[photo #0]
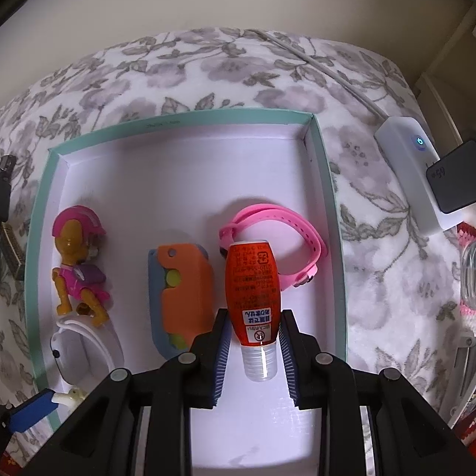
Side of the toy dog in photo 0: left.
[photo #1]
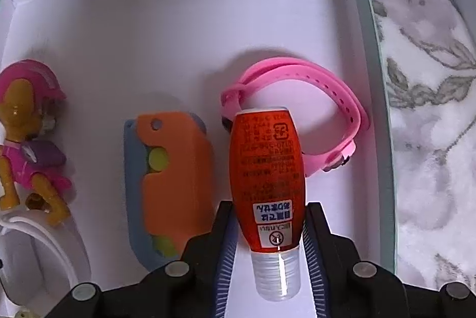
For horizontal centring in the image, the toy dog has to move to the right.
